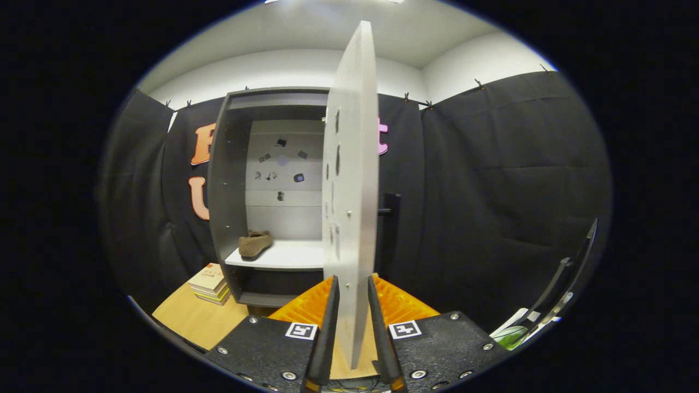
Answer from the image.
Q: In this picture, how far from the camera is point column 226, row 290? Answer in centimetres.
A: It's about 54.5 centimetres away.
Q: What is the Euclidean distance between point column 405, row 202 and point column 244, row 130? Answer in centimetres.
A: Roughly 98.8 centimetres in a straight line.
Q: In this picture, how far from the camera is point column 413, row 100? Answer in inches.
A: Around 44.0 inches.
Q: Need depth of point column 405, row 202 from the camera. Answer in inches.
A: About 43.0 inches.
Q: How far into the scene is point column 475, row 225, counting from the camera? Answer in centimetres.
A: Estimated at 83.5 centimetres.
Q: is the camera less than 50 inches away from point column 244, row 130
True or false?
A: true
